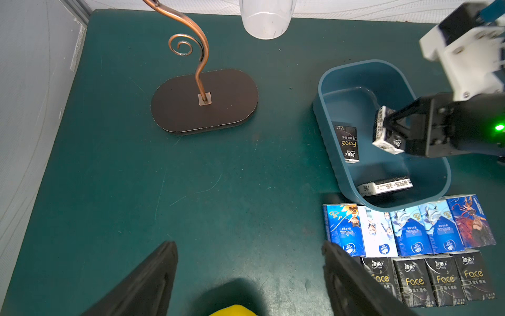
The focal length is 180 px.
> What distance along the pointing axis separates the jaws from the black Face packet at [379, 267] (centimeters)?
10.7 centimeters.
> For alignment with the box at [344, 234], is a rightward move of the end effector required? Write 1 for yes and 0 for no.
1
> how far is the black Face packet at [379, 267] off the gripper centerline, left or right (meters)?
Right 0.201 meters.
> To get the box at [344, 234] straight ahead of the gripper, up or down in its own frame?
Down.
